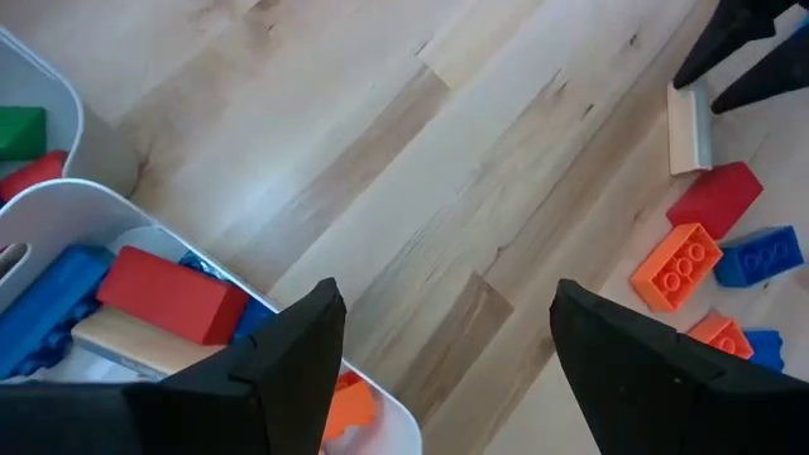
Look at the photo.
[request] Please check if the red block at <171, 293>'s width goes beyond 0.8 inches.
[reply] Yes
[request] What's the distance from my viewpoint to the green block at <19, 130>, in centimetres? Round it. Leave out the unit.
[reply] 21
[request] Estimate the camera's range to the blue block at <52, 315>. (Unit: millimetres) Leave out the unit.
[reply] 189
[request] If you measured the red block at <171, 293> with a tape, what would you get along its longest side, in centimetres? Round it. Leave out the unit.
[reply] 7
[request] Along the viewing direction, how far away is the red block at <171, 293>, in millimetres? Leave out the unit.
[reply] 193
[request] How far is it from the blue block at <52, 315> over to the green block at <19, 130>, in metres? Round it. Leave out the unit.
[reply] 0.10
